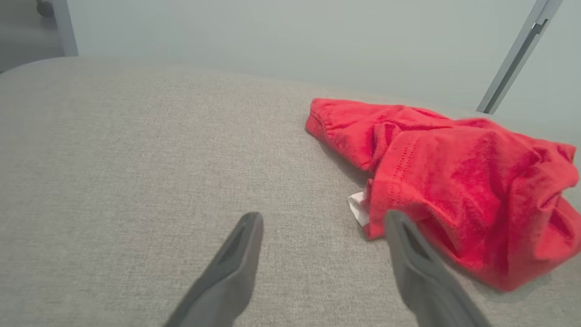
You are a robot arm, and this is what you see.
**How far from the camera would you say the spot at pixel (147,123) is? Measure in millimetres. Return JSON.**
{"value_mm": 281}

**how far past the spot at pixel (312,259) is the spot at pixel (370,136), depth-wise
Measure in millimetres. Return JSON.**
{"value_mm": 61}

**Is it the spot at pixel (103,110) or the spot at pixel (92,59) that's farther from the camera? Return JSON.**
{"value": "spot at pixel (92,59)"}

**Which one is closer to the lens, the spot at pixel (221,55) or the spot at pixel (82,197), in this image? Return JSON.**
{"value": "spot at pixel (82,197)"}

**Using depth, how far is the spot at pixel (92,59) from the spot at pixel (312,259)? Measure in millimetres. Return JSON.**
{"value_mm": 359}

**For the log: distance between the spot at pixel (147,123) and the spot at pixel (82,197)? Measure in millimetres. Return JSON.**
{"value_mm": 92}

